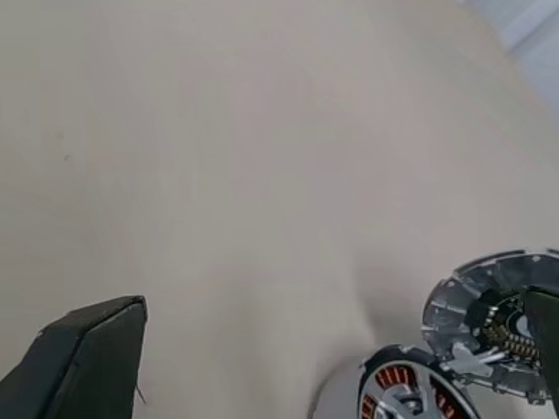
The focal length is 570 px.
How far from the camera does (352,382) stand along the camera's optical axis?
21.3 cm

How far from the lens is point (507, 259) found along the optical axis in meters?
0.211

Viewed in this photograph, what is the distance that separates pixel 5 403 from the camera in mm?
64

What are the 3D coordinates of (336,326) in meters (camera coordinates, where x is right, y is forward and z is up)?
(0.026, 0.258, -0.054)

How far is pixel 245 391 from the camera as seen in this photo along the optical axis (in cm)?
20.1

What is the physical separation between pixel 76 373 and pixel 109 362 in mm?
13

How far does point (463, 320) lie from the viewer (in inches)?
8.98

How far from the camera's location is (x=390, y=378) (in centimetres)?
22.0

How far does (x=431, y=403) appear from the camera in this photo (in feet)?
0.731

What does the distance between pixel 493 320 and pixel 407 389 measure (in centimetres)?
4.4

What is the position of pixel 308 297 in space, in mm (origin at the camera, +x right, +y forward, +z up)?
(13, 253, -40)

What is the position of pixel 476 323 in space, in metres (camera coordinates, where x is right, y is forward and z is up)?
(0.079, 0.226, -0.046)

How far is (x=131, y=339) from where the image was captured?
0.095 metres

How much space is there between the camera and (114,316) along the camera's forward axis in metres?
0.088
